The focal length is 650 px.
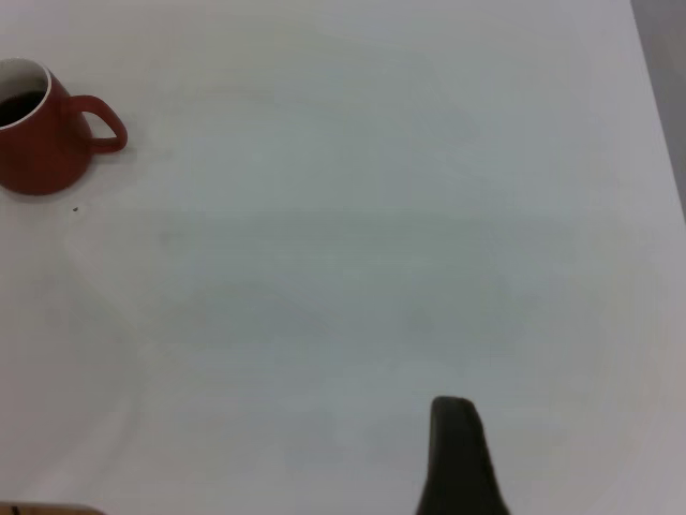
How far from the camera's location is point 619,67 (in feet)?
2.13

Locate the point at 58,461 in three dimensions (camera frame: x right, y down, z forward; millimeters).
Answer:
(-195, 139, 461)

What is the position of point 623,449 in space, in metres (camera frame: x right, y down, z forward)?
(0.202, 0.132, 0.465)

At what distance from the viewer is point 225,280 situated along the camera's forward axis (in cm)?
53.3

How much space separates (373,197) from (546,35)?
271mm

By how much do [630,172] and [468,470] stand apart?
0.56 m

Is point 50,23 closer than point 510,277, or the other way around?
point 510,277

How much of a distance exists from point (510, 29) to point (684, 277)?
1.013 feet

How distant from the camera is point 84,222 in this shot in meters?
0.56

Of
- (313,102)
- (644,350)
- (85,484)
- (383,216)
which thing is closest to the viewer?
(85,484)

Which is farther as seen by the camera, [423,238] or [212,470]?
[423,238]

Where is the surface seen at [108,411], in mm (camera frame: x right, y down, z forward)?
(-167, 108, 480)

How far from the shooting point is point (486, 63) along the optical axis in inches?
25.74

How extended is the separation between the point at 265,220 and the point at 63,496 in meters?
0.26

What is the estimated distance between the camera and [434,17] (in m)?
0.69

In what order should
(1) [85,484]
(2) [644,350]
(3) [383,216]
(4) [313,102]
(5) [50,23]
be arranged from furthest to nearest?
(5) [50,23] → (4) [313,102] → (3) [383,216] → (2) [644,350] → (1) [85,484]

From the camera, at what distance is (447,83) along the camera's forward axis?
0.64m

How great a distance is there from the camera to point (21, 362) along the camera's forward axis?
0.50 metres

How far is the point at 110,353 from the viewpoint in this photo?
0.50m

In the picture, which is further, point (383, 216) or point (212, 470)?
point (383, 216)

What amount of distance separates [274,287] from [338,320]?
0.195 feet

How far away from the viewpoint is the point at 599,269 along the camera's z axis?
1.763 ft

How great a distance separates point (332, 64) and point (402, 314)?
11.09 inches
